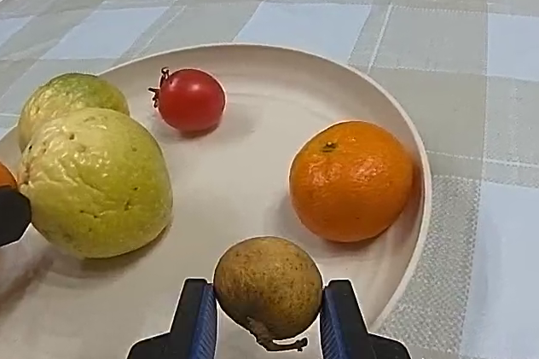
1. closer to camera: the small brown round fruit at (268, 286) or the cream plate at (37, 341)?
Depth-wise, of the small brown round fruit at (268, 286) and the cream plate at (37, 341), the nearer is the small brown round fruit.
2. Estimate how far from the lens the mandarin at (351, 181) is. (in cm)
The camera sees the mandarin at (351, 181) at a depth of 16.7 cm.
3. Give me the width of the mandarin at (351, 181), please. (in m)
For the mandarin at (351, 181), the width is 0.045 m.
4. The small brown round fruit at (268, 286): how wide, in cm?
The physical width of the small brown round fruit at (268, 286) comes out to 2.7 cm.
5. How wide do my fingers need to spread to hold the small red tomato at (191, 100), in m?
A gripper closing on the small red tomato at (191, 100) needs an opening of about 0.034 m.
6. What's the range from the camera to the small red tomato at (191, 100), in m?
The distance between the lens and the small red tomato at (191, 100) is 0.235 m.
